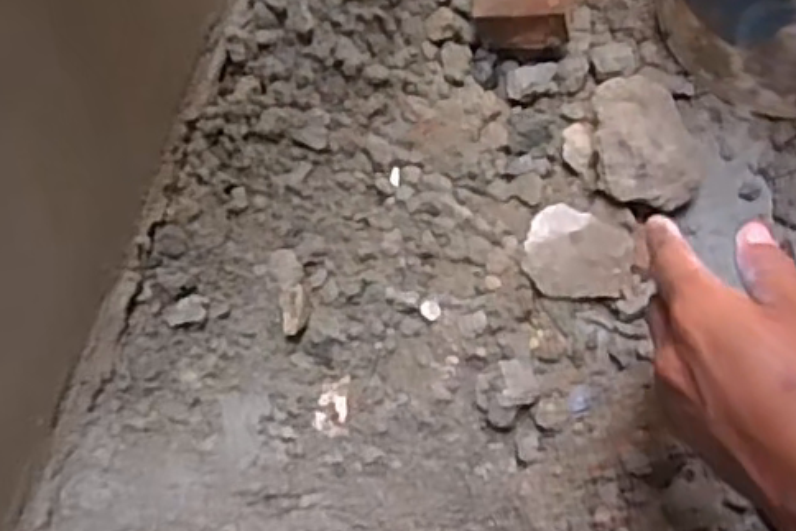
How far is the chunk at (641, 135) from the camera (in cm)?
59.0
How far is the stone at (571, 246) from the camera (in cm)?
57.2
